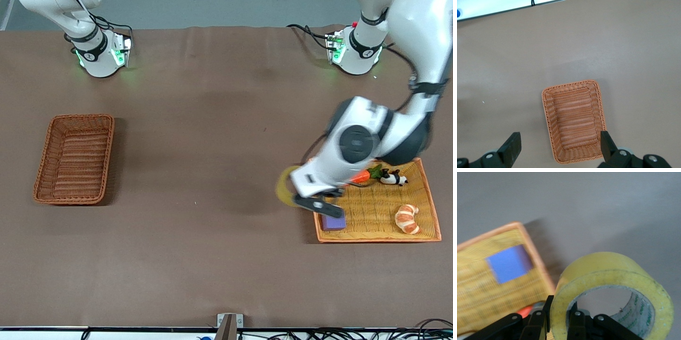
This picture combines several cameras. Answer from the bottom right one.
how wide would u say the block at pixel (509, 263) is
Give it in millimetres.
approx. 75 millimeters
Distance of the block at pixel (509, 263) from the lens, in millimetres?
approx. 269 millimeters
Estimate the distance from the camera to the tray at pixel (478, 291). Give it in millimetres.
approx. 350 millimeters
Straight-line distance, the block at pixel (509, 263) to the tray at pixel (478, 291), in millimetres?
approx. 163 millimeters
